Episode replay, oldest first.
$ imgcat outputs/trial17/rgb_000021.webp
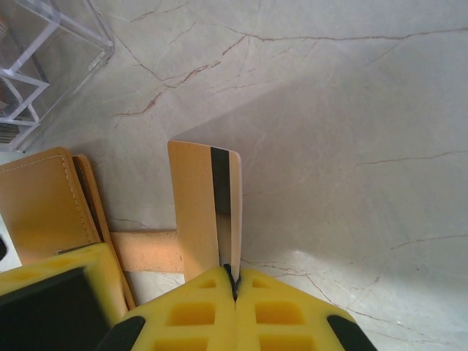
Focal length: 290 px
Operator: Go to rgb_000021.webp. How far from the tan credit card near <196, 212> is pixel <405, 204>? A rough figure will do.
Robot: Roughly 3 inches
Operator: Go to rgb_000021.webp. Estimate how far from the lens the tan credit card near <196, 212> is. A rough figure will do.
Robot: Roughly 4 inches
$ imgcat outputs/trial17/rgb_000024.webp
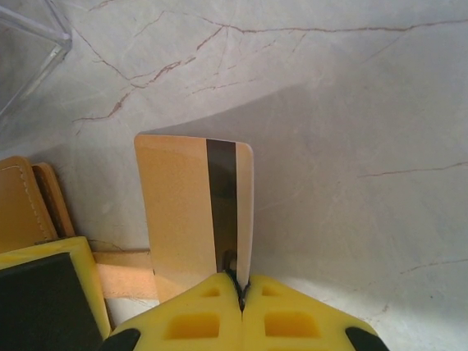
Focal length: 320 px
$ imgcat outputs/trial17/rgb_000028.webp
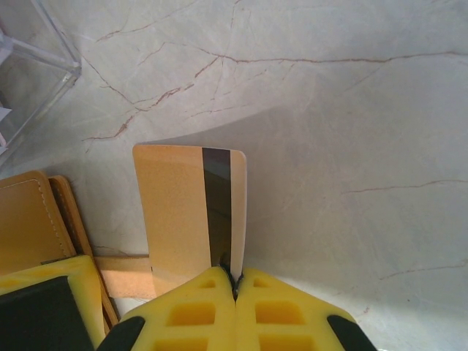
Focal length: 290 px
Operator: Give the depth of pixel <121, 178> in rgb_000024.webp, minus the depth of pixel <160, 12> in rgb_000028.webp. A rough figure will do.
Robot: 1 inch
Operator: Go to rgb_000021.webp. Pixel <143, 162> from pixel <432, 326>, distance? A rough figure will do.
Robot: Roughly 5 inches
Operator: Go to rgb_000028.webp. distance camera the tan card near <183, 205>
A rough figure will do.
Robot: Roughly 4 inches
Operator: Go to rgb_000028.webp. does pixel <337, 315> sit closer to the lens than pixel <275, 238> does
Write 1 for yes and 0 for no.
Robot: 1
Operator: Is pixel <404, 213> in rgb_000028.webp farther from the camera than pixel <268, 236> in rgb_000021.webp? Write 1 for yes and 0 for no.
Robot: 0
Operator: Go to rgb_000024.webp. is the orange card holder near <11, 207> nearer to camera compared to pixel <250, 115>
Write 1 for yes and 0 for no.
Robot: 0
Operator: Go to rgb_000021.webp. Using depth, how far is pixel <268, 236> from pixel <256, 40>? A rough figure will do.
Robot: Roughly 3 inches
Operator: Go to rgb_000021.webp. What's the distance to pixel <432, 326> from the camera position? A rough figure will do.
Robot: Roughly 4 inches
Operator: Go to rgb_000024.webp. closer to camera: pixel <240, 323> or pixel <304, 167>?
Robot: Pixel <240, 323>
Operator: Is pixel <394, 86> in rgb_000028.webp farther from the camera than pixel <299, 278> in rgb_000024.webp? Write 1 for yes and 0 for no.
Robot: 0
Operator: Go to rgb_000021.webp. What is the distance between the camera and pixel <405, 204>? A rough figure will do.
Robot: Roughly 3 inches
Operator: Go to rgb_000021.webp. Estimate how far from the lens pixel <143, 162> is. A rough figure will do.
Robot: Roughly 5 inches
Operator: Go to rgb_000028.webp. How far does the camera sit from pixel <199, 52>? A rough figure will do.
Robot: Roughly 3 inches
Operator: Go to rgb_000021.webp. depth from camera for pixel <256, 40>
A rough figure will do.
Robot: Roughly 4 inches
